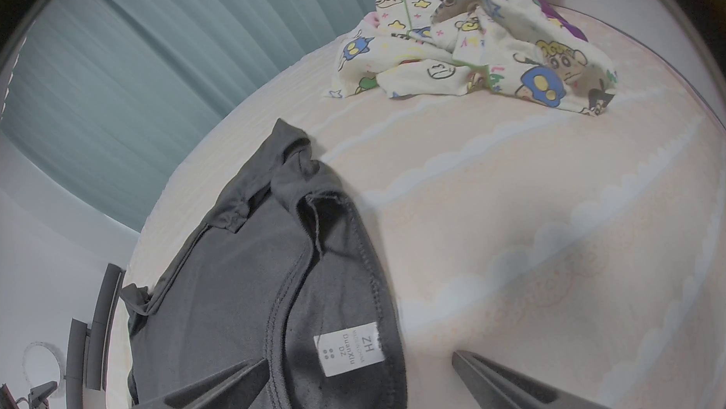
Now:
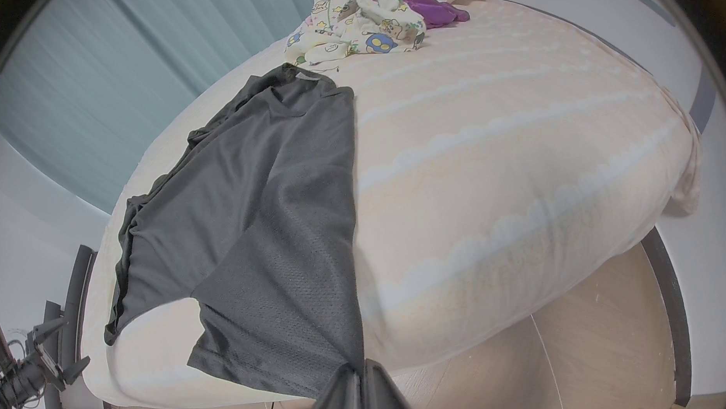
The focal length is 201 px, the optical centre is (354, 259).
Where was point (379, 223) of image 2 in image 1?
out of view
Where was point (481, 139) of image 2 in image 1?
out of view
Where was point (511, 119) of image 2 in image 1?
out of view
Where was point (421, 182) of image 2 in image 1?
out of view
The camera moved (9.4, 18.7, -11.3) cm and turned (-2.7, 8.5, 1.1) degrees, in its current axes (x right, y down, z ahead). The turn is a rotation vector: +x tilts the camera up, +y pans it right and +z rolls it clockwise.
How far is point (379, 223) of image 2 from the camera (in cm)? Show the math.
In image 1: out of view, so can't triangulate
Estimated depth ≈ 12.4 cm
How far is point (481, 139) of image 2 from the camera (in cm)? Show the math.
In image 1: out of view, so can't triangulate
Estimated depth ≈ 12.2 cm
